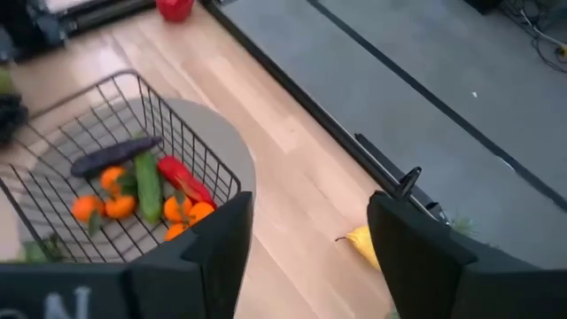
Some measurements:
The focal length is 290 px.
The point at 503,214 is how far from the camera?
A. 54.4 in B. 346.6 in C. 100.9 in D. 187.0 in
A

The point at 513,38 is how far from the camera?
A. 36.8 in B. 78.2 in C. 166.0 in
B

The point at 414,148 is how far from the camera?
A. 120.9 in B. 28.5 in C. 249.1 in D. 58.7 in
D

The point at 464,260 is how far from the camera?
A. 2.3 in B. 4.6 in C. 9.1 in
A

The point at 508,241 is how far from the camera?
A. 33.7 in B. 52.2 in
B

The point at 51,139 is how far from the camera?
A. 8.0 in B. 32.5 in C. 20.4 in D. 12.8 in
C

